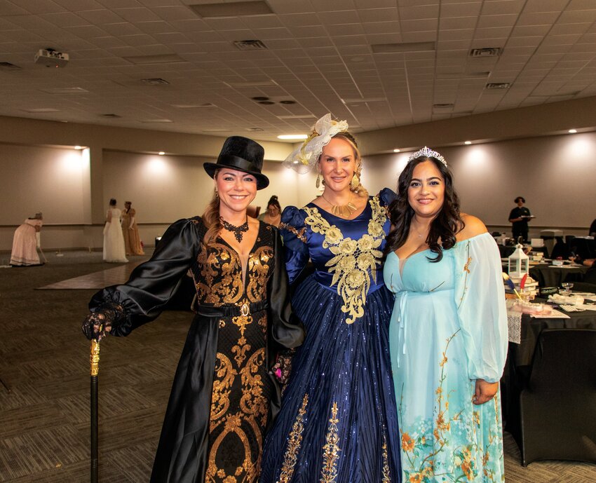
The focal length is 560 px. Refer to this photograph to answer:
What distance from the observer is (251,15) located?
23.0ft

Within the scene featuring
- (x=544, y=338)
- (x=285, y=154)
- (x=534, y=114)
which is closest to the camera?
(x=544, y=338)

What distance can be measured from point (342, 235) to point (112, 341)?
4.05 meters

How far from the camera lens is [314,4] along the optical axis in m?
6.64

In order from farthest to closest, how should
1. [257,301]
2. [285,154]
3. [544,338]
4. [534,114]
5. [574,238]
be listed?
[285,154] → [534,114] → [574,238] → [544,338] → [257,301]

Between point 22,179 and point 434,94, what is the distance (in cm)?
1187

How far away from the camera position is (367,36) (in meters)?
7.93

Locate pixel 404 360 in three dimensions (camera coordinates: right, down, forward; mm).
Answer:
(437, 490, 2283)

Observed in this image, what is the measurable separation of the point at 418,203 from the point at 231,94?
10.2m

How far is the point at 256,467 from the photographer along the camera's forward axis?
91.0 inches

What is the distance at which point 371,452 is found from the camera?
7.19 feet

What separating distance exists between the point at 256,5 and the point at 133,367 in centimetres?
450

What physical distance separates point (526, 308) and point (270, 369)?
68.0 inches

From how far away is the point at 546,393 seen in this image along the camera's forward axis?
3.03 m

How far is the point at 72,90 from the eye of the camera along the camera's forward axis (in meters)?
11.5

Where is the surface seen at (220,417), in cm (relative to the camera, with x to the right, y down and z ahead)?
(-31, 70, 221)

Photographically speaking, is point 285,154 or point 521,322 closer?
point 521,322

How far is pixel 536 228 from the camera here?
1443cm

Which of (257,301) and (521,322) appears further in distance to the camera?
(521,322)

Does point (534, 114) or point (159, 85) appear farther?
point (534, 114)

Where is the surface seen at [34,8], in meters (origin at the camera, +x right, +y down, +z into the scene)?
(-3.27, -2.88, 6.88)

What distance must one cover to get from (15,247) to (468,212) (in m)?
12.2

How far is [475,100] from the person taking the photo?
42.2ft
